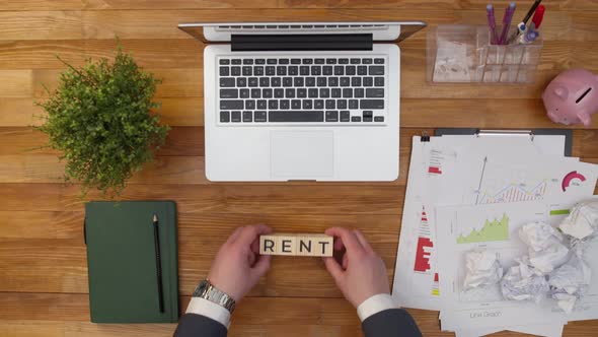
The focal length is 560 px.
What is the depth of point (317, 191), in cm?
97.0
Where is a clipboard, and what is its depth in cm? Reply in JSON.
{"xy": [509, 133], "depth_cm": 95.1}
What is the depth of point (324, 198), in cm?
97.2
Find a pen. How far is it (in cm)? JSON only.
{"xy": [158, 264], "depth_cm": 96.9}
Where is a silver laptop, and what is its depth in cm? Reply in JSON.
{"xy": [301, 100], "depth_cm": 91.2}
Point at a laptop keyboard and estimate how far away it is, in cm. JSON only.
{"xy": [301, 90], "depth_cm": 91.2}
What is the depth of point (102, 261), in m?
0.97
